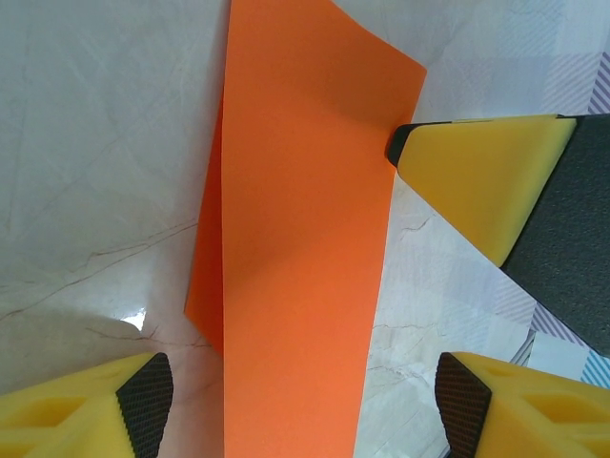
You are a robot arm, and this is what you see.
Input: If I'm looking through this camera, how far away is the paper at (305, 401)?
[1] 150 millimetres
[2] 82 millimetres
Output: 1
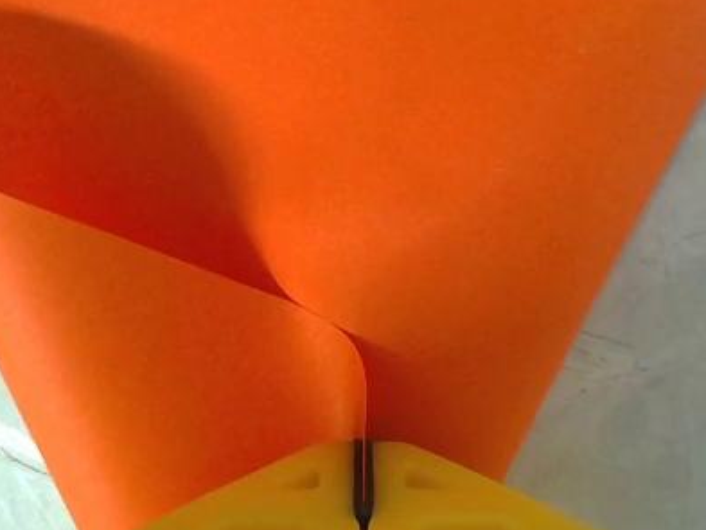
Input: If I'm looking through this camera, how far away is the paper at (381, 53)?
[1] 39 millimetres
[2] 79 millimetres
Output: 2
